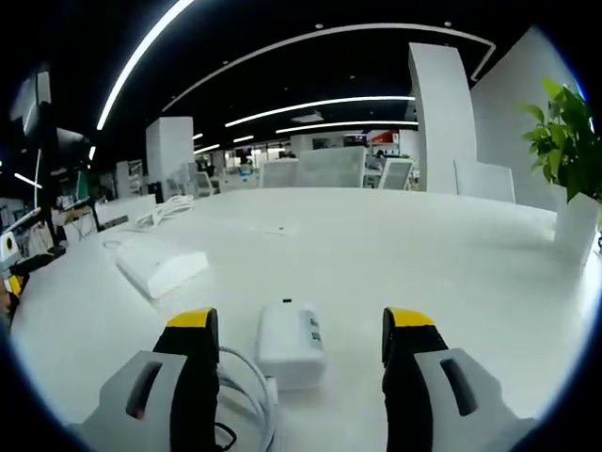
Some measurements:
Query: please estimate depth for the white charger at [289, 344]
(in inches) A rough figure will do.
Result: 3 in from the camera.
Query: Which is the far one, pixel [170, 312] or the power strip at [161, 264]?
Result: The power strip at [161, 264] is the farther one.
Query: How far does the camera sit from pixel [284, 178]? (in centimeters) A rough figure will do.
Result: 184 cm, roughly.
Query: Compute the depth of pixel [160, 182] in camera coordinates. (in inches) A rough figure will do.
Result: I'd estimate 147 in.
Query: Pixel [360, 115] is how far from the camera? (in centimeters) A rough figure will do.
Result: It's 389 cm away.
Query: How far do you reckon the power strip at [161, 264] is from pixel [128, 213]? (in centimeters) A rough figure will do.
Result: Straight line: 210 cm.
